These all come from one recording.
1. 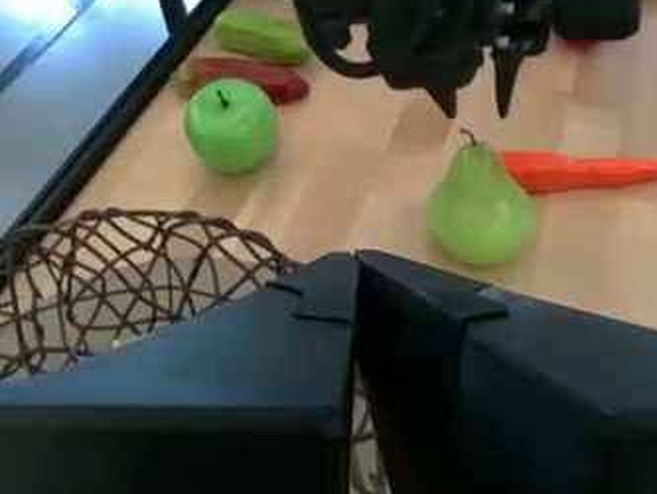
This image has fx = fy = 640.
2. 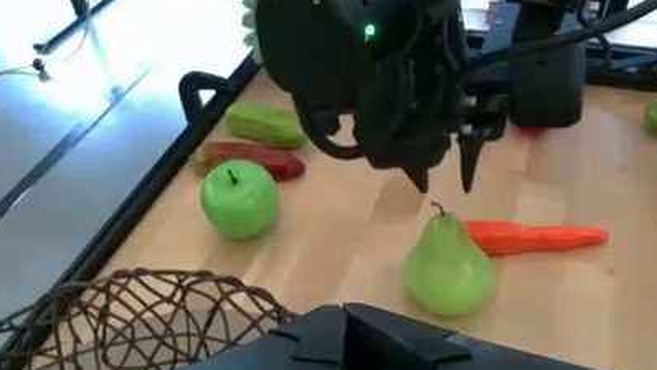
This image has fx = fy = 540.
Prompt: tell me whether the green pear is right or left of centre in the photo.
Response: right

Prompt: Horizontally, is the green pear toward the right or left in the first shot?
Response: right

